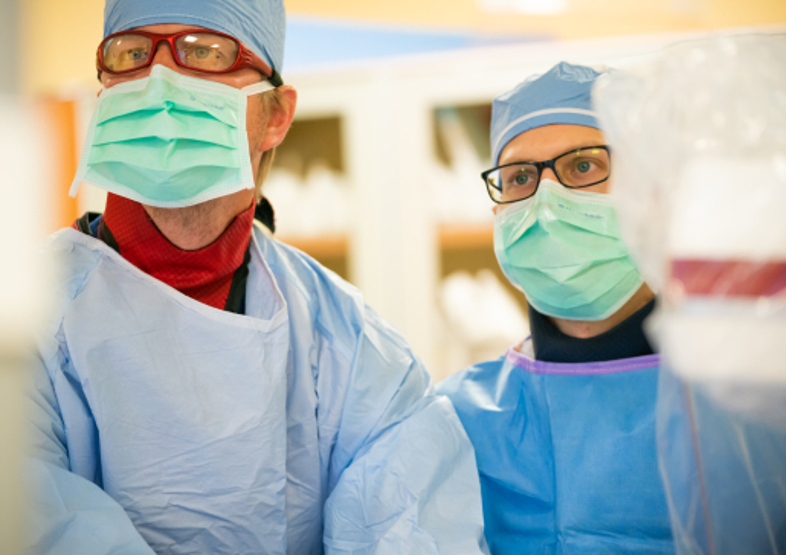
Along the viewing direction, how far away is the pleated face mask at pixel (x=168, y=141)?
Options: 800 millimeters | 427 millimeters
800 millimeters
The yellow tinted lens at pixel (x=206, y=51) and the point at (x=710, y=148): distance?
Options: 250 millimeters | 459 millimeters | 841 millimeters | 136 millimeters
459 millimeters
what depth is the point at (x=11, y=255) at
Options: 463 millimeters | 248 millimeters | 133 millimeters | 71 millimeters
463 millimeters
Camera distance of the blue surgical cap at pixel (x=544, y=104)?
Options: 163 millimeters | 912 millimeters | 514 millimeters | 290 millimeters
912 millimeters
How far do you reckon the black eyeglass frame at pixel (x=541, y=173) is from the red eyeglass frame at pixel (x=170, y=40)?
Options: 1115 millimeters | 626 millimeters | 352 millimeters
352 millimeters
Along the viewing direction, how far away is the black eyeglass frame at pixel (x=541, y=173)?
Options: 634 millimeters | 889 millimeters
889 millimeters
